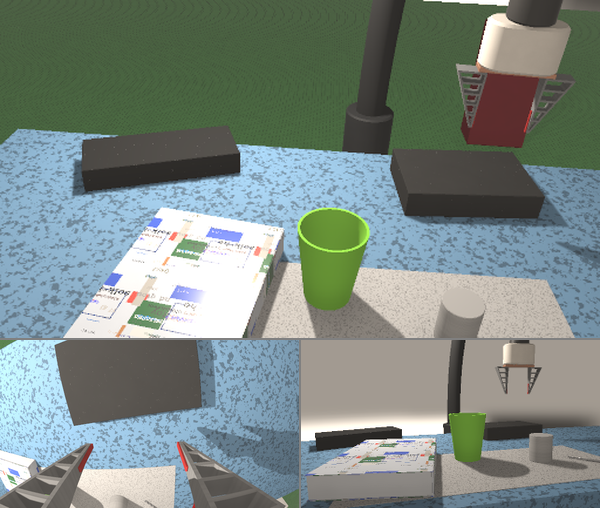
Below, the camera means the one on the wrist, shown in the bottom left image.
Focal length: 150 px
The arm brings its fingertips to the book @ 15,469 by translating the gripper 31.3 cm left, 14.6 cm down and 10.3 cm forward.
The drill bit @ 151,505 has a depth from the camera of 33.8 cm.
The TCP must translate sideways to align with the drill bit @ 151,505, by 2.0 cm right.
